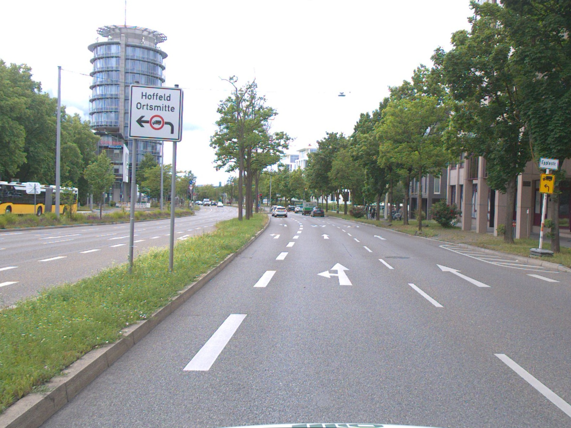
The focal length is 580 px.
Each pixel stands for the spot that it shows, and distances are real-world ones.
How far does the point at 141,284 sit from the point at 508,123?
19.3 m

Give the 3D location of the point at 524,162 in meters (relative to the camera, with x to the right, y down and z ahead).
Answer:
(10.31, -2.11, 24.49)

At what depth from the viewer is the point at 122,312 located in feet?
23.3

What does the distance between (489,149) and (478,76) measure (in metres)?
5.99

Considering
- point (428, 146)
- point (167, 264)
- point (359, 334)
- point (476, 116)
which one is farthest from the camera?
point (428, 146)

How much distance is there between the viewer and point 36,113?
62154mm

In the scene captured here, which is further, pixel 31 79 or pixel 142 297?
pixel 31 79

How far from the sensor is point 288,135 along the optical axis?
205 feet

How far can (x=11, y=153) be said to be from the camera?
5691 centimetres

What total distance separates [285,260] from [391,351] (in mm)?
10996

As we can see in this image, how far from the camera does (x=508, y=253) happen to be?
63.0 ft

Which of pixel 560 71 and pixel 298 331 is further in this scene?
pixel 560 71

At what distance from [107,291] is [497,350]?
5.56 metres

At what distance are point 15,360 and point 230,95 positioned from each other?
40.7m

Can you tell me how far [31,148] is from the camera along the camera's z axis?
61.6m

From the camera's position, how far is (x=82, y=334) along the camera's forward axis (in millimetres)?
5935

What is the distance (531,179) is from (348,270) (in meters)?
18.8

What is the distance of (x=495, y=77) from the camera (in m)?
21.4

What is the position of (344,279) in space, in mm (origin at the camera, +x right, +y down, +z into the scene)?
(1329, 1406, 13030)

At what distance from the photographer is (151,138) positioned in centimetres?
1148

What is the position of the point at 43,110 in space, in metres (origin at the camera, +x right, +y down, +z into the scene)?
(-25.90, -10.62, 62.79)

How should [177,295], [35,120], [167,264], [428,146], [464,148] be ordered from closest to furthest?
[177,295] < [167,264] < [464,148] < [428,146] < [35,120]

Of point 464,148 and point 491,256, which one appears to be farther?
point 464,148
